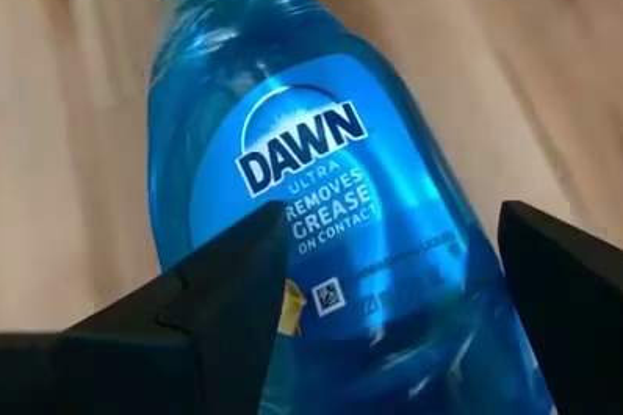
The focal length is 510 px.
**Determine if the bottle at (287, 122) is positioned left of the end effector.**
Yes

